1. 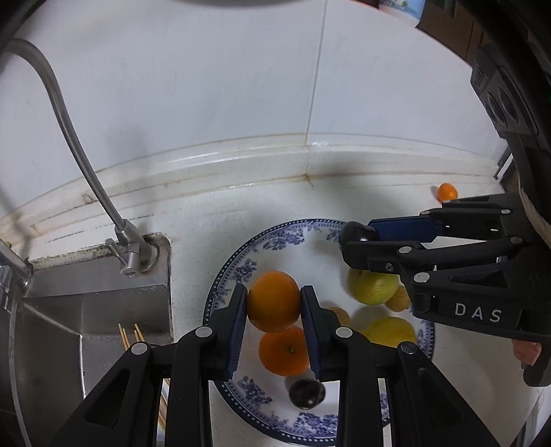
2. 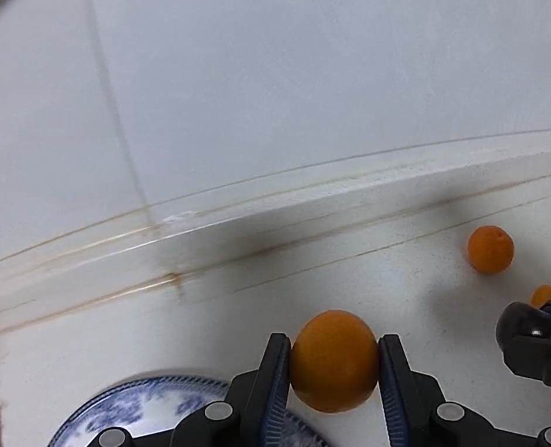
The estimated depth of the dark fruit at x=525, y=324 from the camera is 13.0 centimeters.
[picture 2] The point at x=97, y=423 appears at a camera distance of 18.7 centimeters.
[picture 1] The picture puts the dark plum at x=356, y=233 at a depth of 14.1 centimeters.
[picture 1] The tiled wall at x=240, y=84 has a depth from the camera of 19.1 centimeters.
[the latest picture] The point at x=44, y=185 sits 19.8 centimeters from the camera.
